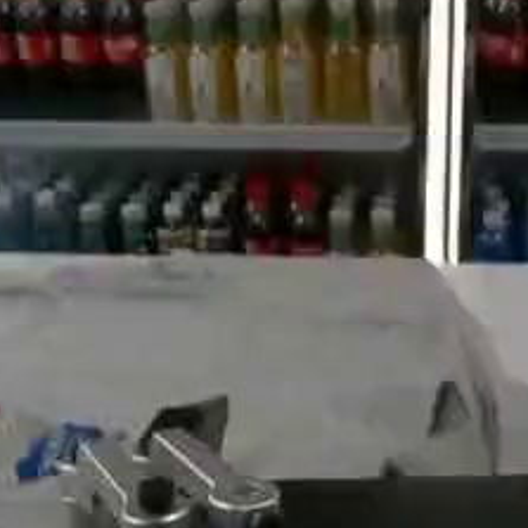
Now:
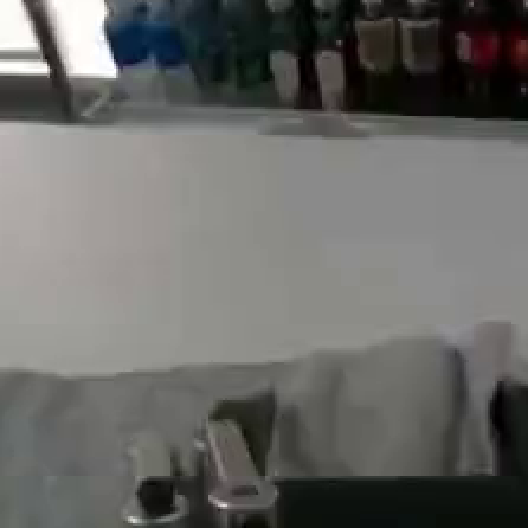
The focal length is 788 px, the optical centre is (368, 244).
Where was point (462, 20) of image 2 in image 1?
[249, 231]
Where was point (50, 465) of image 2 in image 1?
[17, 399]
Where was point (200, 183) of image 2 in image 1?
[83, 280]
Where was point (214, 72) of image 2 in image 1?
hidden
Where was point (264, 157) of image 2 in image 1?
[126, 266]
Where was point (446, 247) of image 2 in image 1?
[248, 302]
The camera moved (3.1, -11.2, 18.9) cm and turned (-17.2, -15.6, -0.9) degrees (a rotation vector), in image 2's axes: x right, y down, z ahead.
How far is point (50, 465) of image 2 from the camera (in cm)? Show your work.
Same point in image 1: (17, 399)
Lens distortion: small
With the camera's turn undone = (17, 399) rotated by (17.2, 15.6, 0.9) degrees = (255, 153)
Disparity in y = 153 - 465 = -312 px
Pixels from centre = 153 - 244 = -91 px
Depth = (focal length * move down - pixels from centre * move ahead) / disparity = (788 * (-11.2) - (-91) * 18.9) / (-312) = (-8825.6 - (-1719.9)) / (-312) = -7105.7 / (-312) = 22.8 cm
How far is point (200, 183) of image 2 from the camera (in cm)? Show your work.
Same point in image 1: (83, 280)
Lens distortion: small
With the camera's turn undone = (83, 280) rotated by (17.2, 15.6, 0.9) degrees = (307, 40)
Disparity in y = 40 - 183 = -143 px
Pixels from centre = 40 - 244 = -204 px
Depth = (focal length * move down - pixels from centre * move ahead) / disparity = (788 * (-11.2) - (-204) * 18.9) / (-143) = (-8825.6 - (-3855.6)) / (-143) = -4970 / (-143) = 34.8 cm
